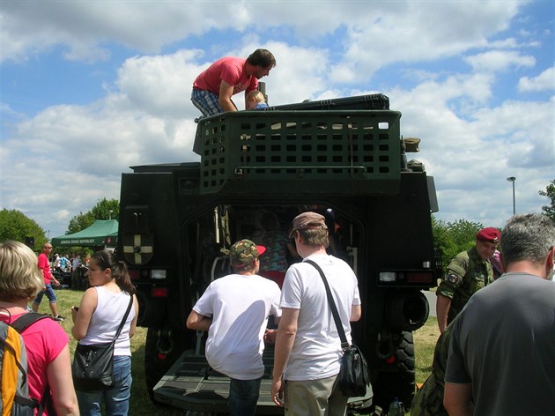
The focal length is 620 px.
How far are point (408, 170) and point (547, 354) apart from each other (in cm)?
322

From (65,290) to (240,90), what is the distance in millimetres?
20447

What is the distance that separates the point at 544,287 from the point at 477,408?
20.9 inches

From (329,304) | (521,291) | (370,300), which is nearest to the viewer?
(521,291)

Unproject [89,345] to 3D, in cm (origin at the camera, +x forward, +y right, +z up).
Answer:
(418, -127, -92)

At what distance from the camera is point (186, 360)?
552cm

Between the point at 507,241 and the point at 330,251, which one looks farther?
the point at 330,251

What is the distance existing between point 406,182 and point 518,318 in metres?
3.12

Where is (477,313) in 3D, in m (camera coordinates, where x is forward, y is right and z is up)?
(2.35, 0.76, -0.40)

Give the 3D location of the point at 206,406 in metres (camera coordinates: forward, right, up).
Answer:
(4.55, -0.52, -1.46)

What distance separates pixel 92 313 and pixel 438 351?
98.1 inches

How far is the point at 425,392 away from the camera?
2.64 metres

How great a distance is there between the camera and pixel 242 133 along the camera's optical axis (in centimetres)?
473

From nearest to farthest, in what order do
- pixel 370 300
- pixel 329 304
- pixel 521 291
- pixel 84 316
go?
1. pixel 521 291
2. pixel 329 304
3. pixel 84 316
4. pixel 370 300

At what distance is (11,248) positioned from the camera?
8.39 ft

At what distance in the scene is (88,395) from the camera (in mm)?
4188

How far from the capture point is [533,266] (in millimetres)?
2369

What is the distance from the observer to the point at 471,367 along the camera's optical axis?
236cm

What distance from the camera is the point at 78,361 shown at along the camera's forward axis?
13.7ft

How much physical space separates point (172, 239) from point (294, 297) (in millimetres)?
2424

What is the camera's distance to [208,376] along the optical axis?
5.04 meters

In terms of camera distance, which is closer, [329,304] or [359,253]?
[329,304]

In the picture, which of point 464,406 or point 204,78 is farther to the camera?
point 204,78
